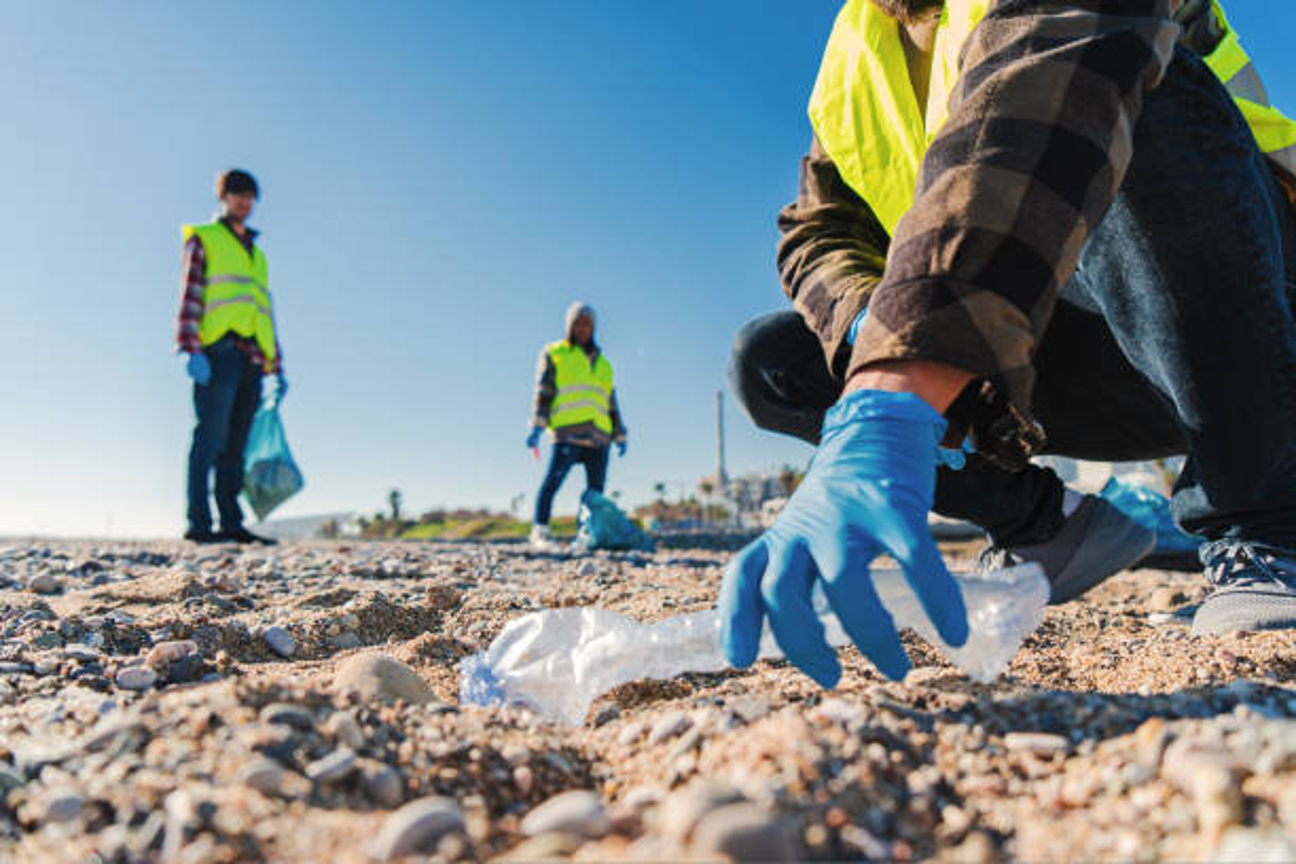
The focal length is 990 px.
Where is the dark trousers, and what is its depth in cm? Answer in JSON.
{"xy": [221, 435], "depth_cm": 465.2}
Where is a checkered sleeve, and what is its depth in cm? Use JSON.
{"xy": [191, 295], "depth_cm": 469.1}
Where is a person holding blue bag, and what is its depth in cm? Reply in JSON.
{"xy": [225, 352], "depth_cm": 471.7}
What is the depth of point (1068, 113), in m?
1.671
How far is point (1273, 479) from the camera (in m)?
1.979
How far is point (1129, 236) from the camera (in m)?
1.958
